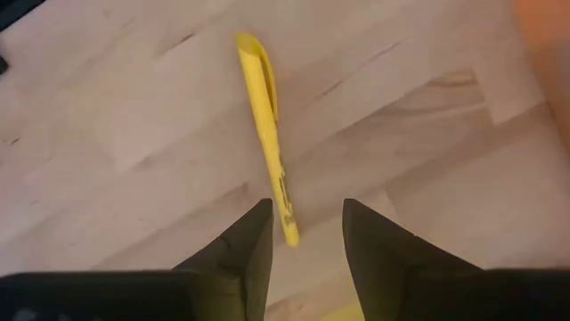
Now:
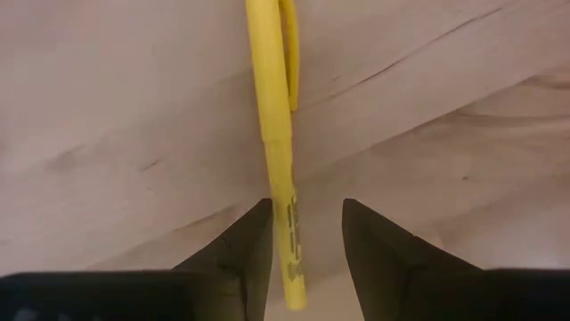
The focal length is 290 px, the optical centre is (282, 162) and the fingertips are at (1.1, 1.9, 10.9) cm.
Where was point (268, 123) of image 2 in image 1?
[262, 130]
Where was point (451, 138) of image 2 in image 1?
[383, 126]
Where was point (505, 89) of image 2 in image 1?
[415, 90]
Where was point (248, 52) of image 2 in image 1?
[248, 89]
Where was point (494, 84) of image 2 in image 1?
[407, 87]
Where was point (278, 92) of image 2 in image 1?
[265, 112]
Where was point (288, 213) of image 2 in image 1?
[280, 184]
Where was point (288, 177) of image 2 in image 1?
[277, 161]
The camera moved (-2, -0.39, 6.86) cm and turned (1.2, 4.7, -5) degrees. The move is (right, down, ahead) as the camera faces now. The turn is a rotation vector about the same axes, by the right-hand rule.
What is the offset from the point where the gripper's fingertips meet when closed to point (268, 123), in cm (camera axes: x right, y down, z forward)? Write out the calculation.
Match in image 1: (262, 130)
Lens distortion: small
Without the rotation = (262, 130) rotated by (-1.2, -4.7, 5) degrees = (241, 133)
Parallax in x = 241 - 268 = -27 px
Pixels from centre = 241 - 282 = -41 px
Depth = (focal length · move right - pixels from centre · move ahead) / parallax = (290 · (-2) - (-41) · 6.86) / (-27) = (-580 - (-281.26)) / (-27) = -298.74 / (-27) = 11.1 cm
Right of the camera = (x - centre x) · depth / focal length = (268 - 282) · 11.1 / 290 = -0.5 cm
Down from the camera = (y - centre y) · depth / focal length = (123 - 162) · 11.1 / 290 = -1.5 cm
From the fingertips = (right, down, depth) - fingertips = (-0.5, -1.5, 11.1) - (1.1, 1.9, 10.9) = (-1.6, -3.4, 0.2) cm
If I closed now, would that point be between the fingertips? no
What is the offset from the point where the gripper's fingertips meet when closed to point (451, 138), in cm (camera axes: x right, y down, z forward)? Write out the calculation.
Match in image 1: (383, 126)
Lens distortion: small
Without the rotation = (383, 126) rotated by (-1.2, -4.7, 5) degrees = (359, 141)
Parallax in x = 359 - 451 = -92 px
Pixels from centre = 359 - 282 = 77 px
Depth = (focal length · move right - pixels from centre · move ahead) / parallax = (290 · (-2) - 77 · 6.86) / (-92) = (-580 - 528.22) / (-92) = -1108.22 / (-92) = 12.0 cm
Right of the camera = (x - centre x) · depth / focal length = (451 - 282) · 12.0 / 290 = 7.0 cm
Down from the camera = (y - centre y) · depth / focal length = (138 - 162) · 12.0 / 290 = -1.0 cm
From the fingertips = (right, down, depth) - fingertips = (7.0, -1.0, 12.0) - (1.1, 1.9, 10.9) = (5.9, -2.9, 1.1) cm
If I closed now, would that point be between the fingertips? no
